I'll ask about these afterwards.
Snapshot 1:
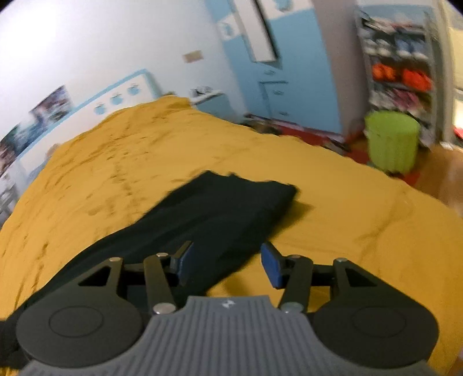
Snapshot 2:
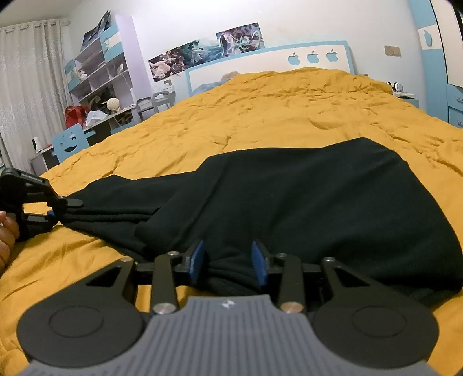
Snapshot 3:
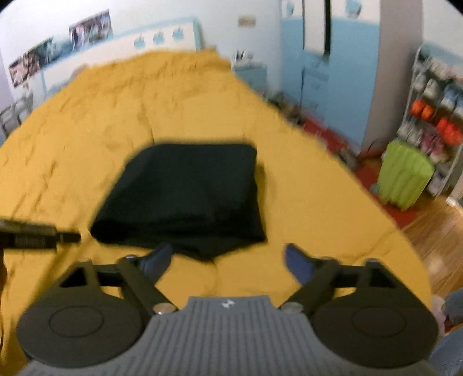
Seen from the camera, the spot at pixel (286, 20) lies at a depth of 152 cm.
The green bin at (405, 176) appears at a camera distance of 87 cm.
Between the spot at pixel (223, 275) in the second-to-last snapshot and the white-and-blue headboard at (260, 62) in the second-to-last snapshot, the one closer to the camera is the spot at pixel (223, 275) in the second-to-last snapshot.
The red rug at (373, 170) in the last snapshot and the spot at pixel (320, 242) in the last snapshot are 134 cm apart.
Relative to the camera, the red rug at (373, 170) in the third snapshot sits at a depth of 122 cm.
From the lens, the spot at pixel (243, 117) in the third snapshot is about 55 cm away.
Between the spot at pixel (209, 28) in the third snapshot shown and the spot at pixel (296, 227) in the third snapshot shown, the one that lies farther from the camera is the spot at pixel (209, 28) in the third snapshot shown.
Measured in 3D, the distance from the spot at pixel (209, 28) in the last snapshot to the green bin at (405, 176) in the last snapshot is 195 cm.
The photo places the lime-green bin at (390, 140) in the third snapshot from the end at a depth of 81 cm.
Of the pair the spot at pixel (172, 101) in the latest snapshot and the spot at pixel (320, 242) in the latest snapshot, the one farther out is the spot at pixel (172, 101) in the latest snapshot.
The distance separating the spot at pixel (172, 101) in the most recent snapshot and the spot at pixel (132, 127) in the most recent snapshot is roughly 24 cm.
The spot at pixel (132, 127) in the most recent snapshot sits 59 cm from the camera.
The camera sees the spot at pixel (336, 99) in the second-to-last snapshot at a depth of 82 cm.
